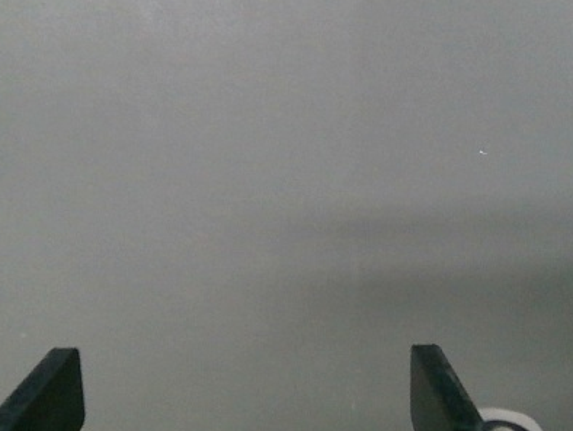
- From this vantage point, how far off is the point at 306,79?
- 58.2 centimetres.
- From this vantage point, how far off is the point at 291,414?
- 68.6 centimetres.
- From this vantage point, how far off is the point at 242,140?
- 59.9 centimetres.
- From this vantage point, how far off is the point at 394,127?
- 59.7 centimetres.
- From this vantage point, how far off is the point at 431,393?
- 13.3 centimetres.
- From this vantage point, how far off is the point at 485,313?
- 65.5 centimetres.
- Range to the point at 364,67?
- 57.9 centimetres.
